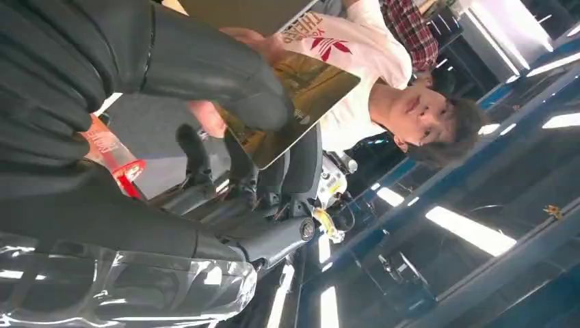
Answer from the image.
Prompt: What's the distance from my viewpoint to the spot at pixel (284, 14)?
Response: 0.9 feet

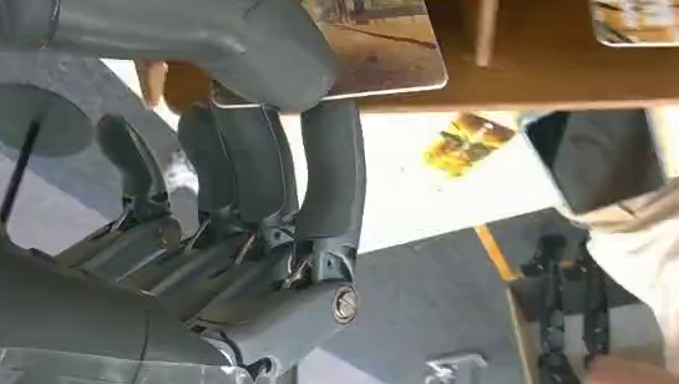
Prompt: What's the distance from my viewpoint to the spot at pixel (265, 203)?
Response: 0.5 feet

